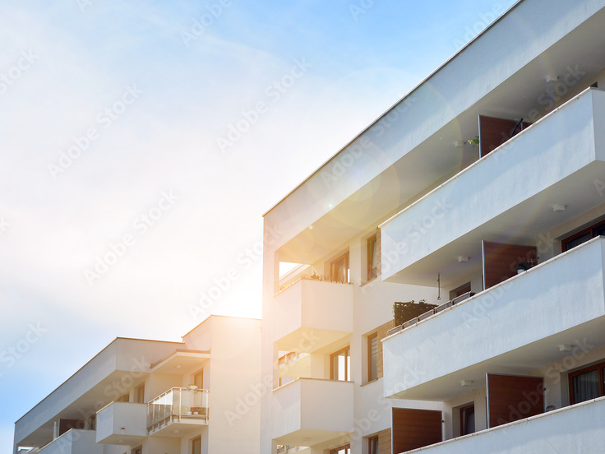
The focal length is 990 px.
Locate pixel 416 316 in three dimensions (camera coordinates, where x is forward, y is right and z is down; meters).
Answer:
(23.06, 2.65, 2.07)

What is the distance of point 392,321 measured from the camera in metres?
25.3

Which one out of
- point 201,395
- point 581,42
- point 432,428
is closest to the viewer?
point 581,42

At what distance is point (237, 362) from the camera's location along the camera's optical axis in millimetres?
37464

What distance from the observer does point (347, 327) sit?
27350 millimetres

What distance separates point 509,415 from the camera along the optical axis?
63.7 feet

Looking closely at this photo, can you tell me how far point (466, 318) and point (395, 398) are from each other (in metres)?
3.80

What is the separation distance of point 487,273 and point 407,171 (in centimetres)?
485

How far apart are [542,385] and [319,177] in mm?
10391

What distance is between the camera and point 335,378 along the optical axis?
28.5 m

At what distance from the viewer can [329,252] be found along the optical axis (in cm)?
2973

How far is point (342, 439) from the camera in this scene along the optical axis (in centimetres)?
2717

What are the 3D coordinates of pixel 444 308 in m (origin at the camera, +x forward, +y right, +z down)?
(21.52, 3.08, 1.77)

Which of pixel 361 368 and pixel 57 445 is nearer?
pixel 361 368

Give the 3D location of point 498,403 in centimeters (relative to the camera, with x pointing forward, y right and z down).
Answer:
(1945, 385, 346)

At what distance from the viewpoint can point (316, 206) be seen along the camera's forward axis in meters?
27.6

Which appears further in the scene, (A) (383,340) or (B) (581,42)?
(A) (383,340)

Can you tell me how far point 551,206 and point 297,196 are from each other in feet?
38.8

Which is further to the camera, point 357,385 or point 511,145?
point 357,385

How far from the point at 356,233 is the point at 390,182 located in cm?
359

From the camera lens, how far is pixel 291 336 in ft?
92.4

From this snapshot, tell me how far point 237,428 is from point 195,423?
5.28 feet

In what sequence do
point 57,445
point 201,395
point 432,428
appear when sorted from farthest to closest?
point 57,445, point 201,395, point 432,428
